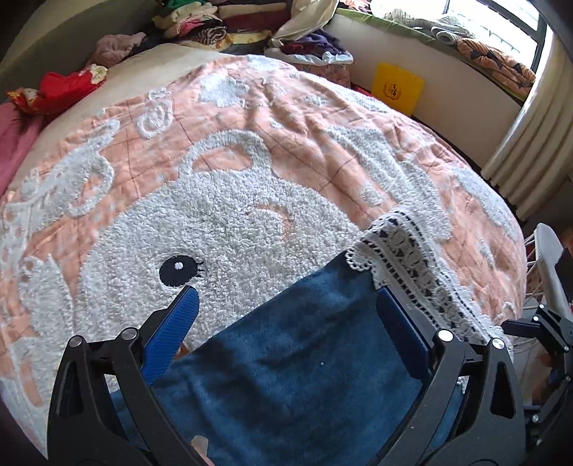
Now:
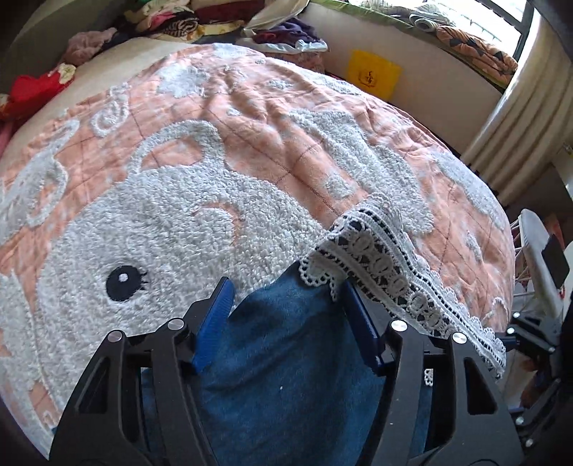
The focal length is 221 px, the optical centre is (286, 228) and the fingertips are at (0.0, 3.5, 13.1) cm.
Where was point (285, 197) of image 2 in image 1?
[328, 203]
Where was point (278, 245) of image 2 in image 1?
[322, 242]
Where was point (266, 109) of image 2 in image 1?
[306, 124]
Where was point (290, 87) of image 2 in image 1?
[326, 103]
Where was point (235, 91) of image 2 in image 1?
[275, 105]
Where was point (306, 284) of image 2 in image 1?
[351, 268]
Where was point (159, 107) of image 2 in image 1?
[203, 115]
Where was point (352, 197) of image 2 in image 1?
[383, 205]
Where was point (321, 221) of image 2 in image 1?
[358, 224]
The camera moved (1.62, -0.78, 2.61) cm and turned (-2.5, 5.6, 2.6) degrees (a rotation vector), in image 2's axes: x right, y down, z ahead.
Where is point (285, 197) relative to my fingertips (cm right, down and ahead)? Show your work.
In image 1: (328, 203)
Lens distortion: small
Without the rotation = (328, 203) rotated by (2.5, -5.6, -2.6) degrees = (305, 192)
Parallax in x = 305 − 285 = 20 px
Pixels from centre = 305 − 286 = 19 px
Depth = (focal length × move right − pixels from centre × move ahead) / parallax = (221 × 1.62 − 19 × 2.61) / 20 = (358.02 − 49.59) / 20 = 308.43 / 20 = 15.4 cm
Right of the camera = (x − centre x) × depth / focal length = (285 − 286) × 15.4 / 221 = -0.1 cm
Down from the camera = (y − centre y) × depth / focal length = (197 − 228) × 15.4 / 221 = -2.2 cm
From the fingertips = (right, down, depth) − fingertips = (-0.1, -2.2, 15.4) − (0.0, 3.5, 13.1) = (-0.1, -5.7, 2.3) cm
Would closing now pinch that exact spot? no
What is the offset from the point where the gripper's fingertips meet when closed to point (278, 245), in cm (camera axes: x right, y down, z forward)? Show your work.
In image 1: (322, 242)
Lens distortion: small
Without the rotation = (322, 242) rotated by (2.5, -5.6, -2.6) degrees = (300, 231)
Parallax in x = 300 − 278 = 22 px
Pixels from centre = 300 − 286 = 14 px
Depth = (focal length × move right − pixels from centre × move ahead) / parallax = (221 × 1.62 − 14 × 2.61) / 22 = (358.02 − 36.54) / 22 = 321.48 / 22 = 14.6 cm
Right of the camera = (x − centre x) × depth / focal length = (278 − 286) × 14.6 / 221 = -0.5 cm
Down from the camera = (y − centre y) × depth / focal length = (245 − 228) × 14.6 / 221 = 1.1 cm
From the fingertips = (right, down, depth) − fingertips = (-0.5, 1.1, 14.6) − (0.0, 3.5, 13.1) = (-0.5, -2.4, 1.5) cm
Would closing now pinch that exact spot? no
